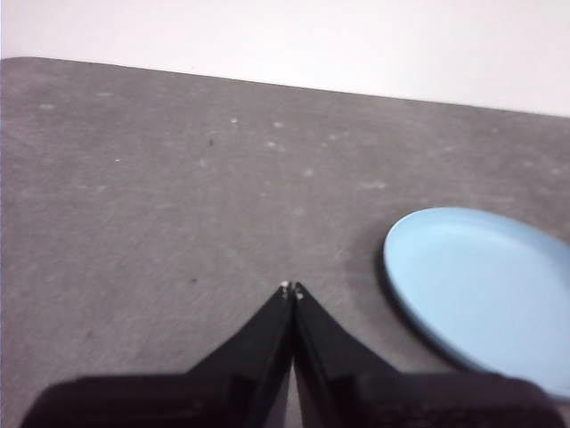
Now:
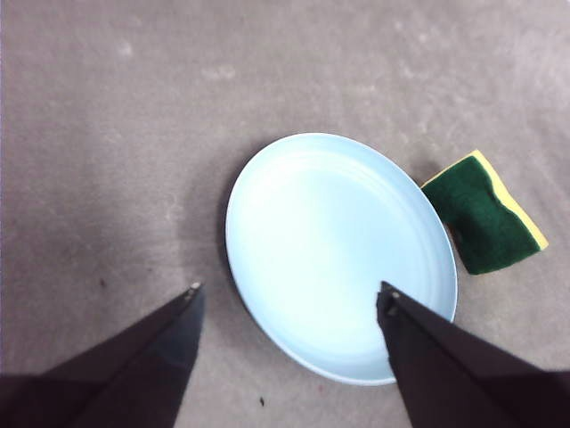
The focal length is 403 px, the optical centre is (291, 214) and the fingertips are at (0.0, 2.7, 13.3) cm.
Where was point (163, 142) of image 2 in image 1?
[333, 217]
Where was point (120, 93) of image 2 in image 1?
[304, 192]
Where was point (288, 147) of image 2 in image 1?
[435, 216]
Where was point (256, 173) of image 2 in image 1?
[407, 231]
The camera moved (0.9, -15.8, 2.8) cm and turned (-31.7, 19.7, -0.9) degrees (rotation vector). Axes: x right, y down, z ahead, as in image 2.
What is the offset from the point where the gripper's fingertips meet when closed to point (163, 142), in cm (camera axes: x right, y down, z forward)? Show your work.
Same point in image 1: (333, 217)
Lens distortion: small
With the camera's turn undone = (333, 217) rotated by (31.7, -19.7, 0.9) degrees = (185, -37)
Disparity in y = -37 - 142 = -179 px
Pixels from centre = -37 - 214 = -251 px
Depth = (focal length * move down - pixels from centre * move ahead) / disparity = (403 * (-15.8) - (-251) * 2.8) / (-179) = (-6367.4 - (-702.8)) / (-179) = -5664.6 / (-179) = 31.6 cm
Right of the camera = (x - centre x) * depth / focal length = (163 - 291) * 31.6 / 403 = -10.0 cm
Down from the camera = (y - centre y) * depth / focal length = (142 - 214) * 31.6 / 403 = -5.6 cm
From the fingertips = (right, down, depth) - fingertips = (-10.0, -5.6, 31.6) - (0.0, 2.7, 13.3) = (-10.0, -8.3, 18.3) cm
Between the fingers? no
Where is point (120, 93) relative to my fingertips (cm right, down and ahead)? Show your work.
Same point in image 1: (304, 192)
Lens distortion: small
With the camera's turn undone = (304, 192) rotated by (31.7, -19.7, 0.9) degrees = (146, -80)
Disparity in y = -80 - 93 = -173 px
Pixels from centre = -80 - 214 = -294 px
Depth = (focal length * move down - pixels from centre * move ahead) / disparity = (403 * (-15.8) - (-294) * 2.8) / (-173) = (-6367.4 - (-823.2)) / (-173) = -5544.2 / (-173) = 32.0 cm
Right of the camera = (x - centre x) * depth / focal length = (120 - 291) * 32.0 / 403 = -13.6 cm
Down from the camera = (y - centre y) * depth / focal length = (93 - 214) * 32.0 / 403 = -9.6 cm
From the fingertips = (right, down, depth) - fingertips = (-13.6, -9.6, 32.0) - (0.0, 2.7, 13.3) = (-13.6, -12.3, 18.7) cm
Between the fingers? no
